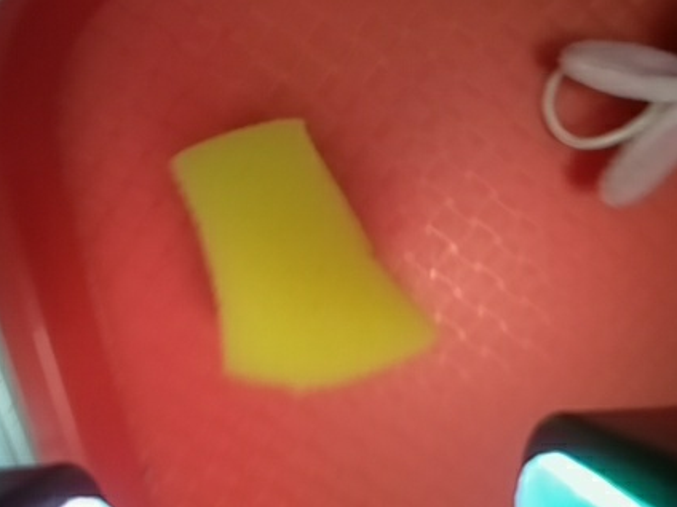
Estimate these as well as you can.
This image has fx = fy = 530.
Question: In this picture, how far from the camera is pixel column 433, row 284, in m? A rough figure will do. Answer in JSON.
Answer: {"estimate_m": 0.14}

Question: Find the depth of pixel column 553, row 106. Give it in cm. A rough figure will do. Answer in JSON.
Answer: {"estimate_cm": 13}

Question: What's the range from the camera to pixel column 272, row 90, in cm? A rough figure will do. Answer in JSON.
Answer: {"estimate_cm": 12}

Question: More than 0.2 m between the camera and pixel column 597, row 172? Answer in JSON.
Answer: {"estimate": false}

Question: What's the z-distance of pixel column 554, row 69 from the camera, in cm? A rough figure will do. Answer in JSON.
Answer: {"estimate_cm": 13}

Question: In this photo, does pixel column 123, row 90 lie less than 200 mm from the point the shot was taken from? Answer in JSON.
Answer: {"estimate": true}

